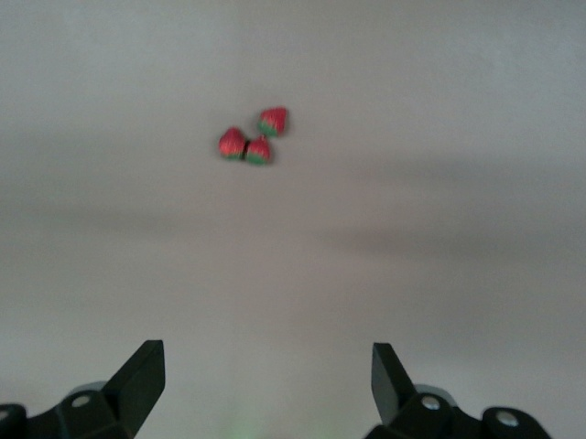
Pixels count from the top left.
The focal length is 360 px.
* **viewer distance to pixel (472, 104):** 42 cm
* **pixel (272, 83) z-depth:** 42 cm
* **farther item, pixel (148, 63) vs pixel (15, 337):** pixel (15, 337)
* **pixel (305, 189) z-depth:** 46 cm
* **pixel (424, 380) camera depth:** 57 cm
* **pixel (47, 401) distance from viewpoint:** 60 cm
